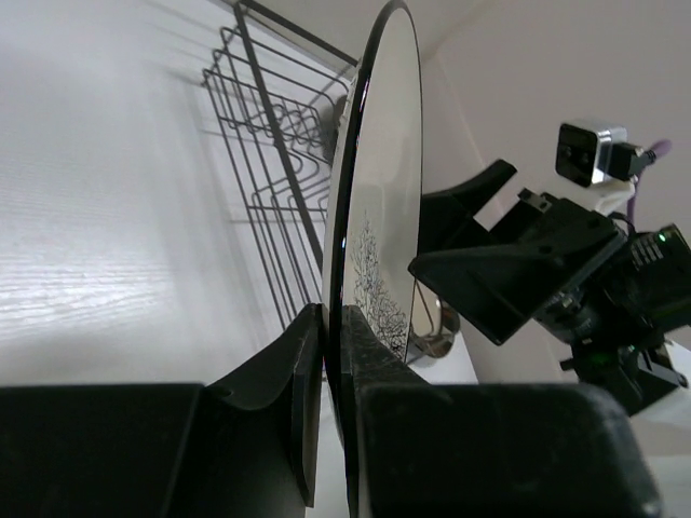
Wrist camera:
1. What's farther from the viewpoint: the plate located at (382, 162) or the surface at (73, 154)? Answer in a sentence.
Of the plate located at (382, 162) and the surface at (73, 154), the camera is farther from the surface at (73, 154).
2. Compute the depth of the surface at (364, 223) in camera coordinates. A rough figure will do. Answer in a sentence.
The depth at the surface at (364, 223) is 170 millimetres.
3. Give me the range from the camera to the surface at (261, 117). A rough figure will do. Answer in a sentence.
From the look of it, the surface at (261, 117) is 557 millimetres from the camera.
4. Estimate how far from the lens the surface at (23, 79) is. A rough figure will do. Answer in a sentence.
Seen from the camera, the surface at (23, 79) lies at a depth of 325 millimetres.
